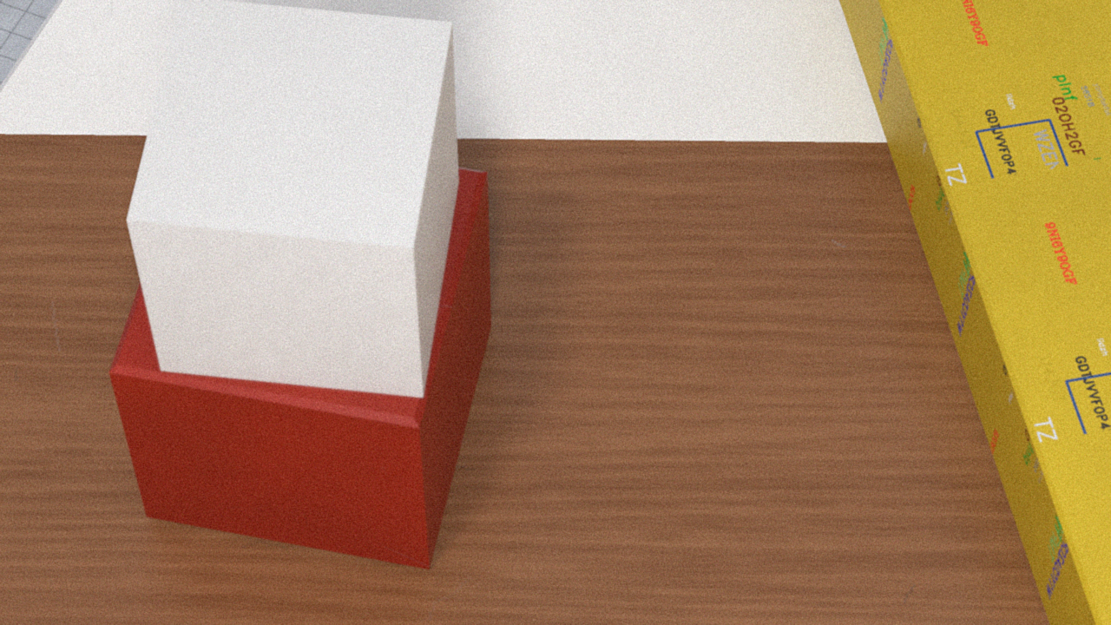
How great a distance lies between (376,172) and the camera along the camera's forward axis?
15.68 inches

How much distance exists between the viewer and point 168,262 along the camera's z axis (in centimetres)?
40.2

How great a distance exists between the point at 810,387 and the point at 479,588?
7.4 centimetres

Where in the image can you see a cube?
[299, 195]

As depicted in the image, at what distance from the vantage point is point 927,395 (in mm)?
489

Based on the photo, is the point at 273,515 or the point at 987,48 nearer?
the point at 273,515

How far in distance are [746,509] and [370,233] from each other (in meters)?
0.115

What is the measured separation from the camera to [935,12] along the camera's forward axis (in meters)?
0.506

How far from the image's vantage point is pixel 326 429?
1.417 ft

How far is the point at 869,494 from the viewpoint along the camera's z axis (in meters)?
0.478

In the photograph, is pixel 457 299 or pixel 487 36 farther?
pixel 487 36

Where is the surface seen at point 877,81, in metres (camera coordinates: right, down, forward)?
(0.064, -0.046, 0.519)

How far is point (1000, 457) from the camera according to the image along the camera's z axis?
1.565 feet

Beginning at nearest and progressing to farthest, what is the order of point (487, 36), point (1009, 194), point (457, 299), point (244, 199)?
point (244, 199) → point (457, 299) → point (1009, 194) → point (487, 36)

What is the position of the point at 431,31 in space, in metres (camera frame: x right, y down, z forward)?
(-0.019, -0.044, 0.413)

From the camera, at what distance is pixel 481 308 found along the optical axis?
0.476 metres

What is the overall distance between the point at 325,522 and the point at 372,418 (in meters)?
0.041

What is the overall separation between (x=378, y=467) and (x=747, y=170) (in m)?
0.116
